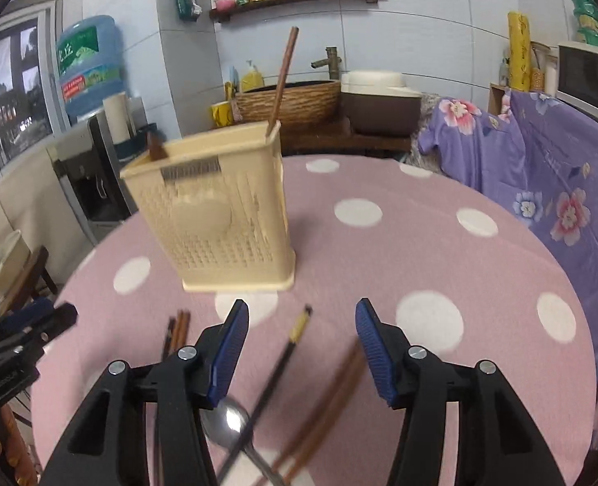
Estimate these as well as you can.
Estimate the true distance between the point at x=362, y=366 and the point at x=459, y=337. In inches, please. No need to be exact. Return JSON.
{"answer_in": 4}
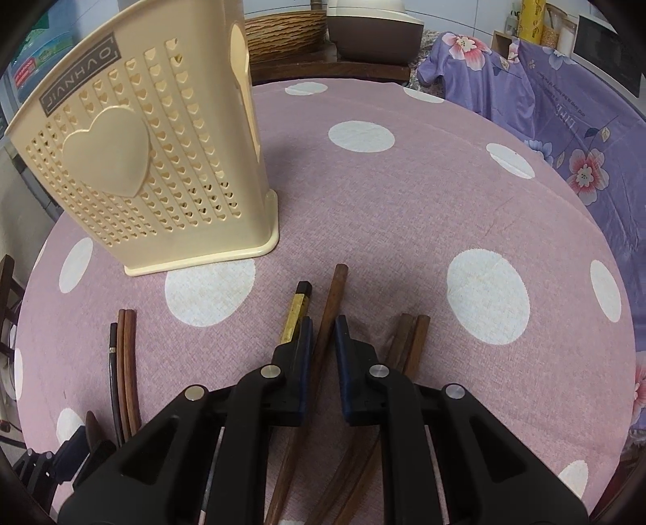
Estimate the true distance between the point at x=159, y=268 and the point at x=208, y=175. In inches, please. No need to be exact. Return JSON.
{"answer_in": 4}
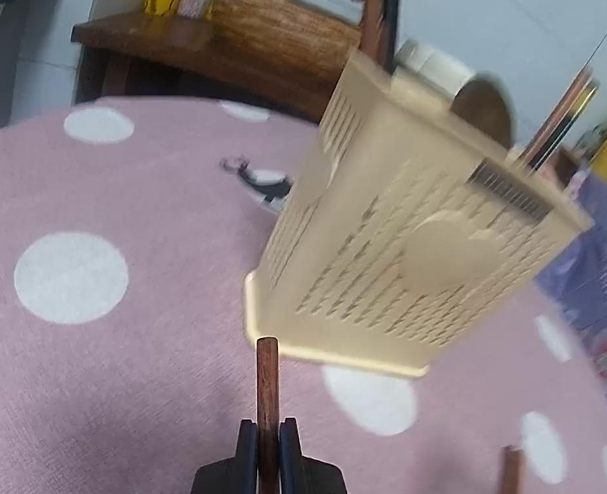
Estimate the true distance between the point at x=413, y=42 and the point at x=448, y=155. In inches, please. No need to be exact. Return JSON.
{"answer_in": 26}
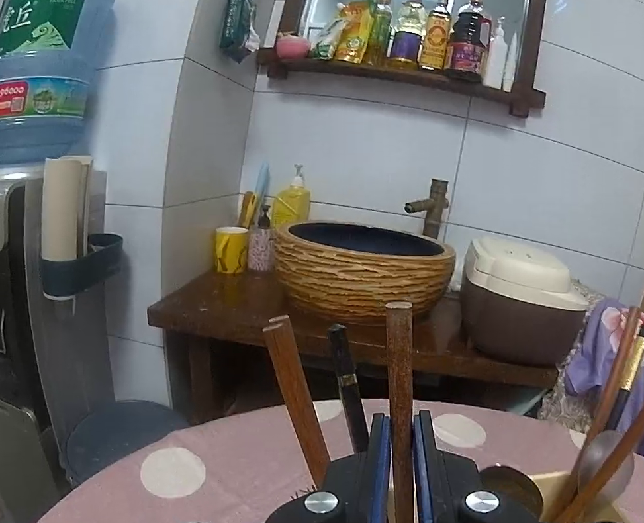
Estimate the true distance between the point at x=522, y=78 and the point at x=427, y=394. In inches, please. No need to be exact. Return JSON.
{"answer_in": 33}
